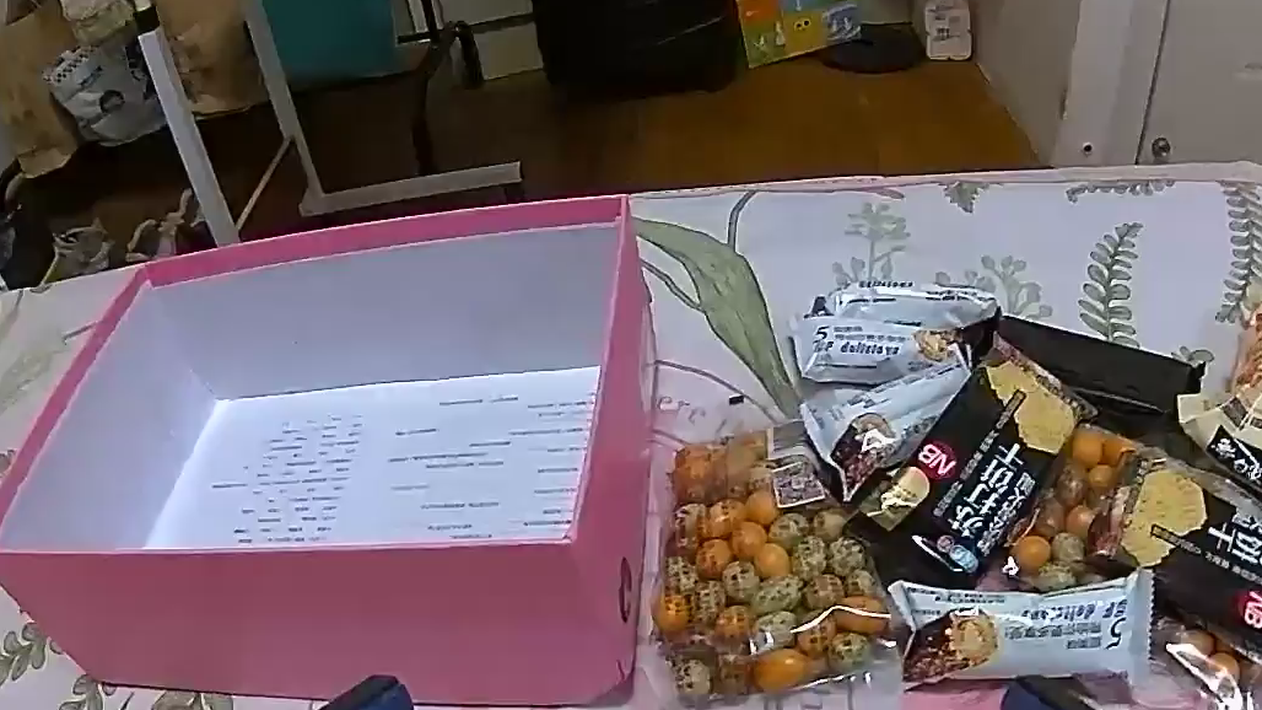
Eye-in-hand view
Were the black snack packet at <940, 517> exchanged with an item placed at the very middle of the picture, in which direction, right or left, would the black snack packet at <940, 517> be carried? left
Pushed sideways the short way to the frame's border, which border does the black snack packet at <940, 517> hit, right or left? right
